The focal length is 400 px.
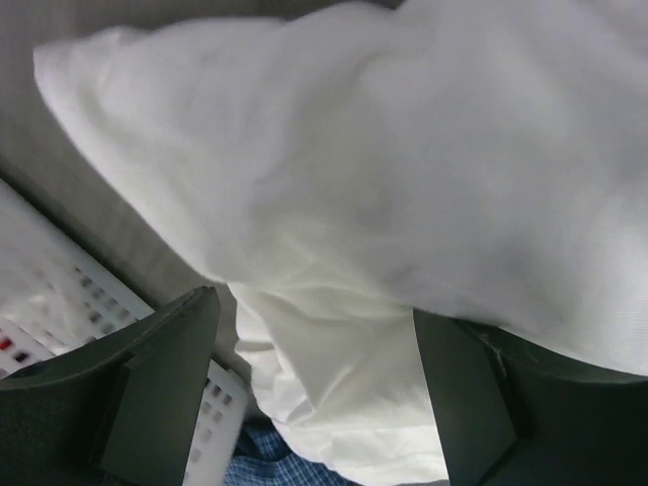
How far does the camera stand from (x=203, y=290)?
0.134 m

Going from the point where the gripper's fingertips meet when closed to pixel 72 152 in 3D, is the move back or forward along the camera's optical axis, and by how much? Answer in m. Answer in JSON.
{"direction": "forward", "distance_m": 0.059}

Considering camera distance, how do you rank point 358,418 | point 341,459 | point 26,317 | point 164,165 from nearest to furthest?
point 164,165 → point 358,418 → point 341,459 → point 26,317

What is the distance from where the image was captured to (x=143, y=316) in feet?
0.901

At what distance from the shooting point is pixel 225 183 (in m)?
0.133

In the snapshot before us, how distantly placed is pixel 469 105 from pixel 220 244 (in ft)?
0.310

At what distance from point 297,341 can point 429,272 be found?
0.065m

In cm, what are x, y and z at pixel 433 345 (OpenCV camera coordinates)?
(3.4, 3.1, 12.2)

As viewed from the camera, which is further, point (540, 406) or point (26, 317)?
point (26, 317)

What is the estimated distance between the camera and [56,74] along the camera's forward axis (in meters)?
0.143

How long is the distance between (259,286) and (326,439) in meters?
0.084

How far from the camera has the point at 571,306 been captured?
0.109 m

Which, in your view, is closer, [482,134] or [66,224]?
[482,134]

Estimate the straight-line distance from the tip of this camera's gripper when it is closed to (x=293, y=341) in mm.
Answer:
25

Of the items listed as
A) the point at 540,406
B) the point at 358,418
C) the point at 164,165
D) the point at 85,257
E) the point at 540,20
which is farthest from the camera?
the point at 85,257

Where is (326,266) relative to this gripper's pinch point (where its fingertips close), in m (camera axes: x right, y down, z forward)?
(0.004, -0.011, -0.011)

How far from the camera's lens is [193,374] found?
0.388 ft

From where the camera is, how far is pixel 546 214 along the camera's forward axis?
0.102 m

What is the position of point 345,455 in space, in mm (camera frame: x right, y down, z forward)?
(10, 98, 185)

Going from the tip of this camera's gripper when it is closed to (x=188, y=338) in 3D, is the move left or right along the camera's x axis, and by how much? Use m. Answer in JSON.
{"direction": "left", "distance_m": 0.036}

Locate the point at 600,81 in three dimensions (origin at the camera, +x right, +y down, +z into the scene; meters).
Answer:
(0.060, -0.036, 0.086)

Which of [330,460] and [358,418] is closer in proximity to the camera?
[358,418]

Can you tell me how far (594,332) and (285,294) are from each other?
101 mm

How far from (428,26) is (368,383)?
0.411 ft

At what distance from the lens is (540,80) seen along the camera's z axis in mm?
90

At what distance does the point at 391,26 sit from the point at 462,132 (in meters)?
0.031

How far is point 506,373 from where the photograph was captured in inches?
2.99
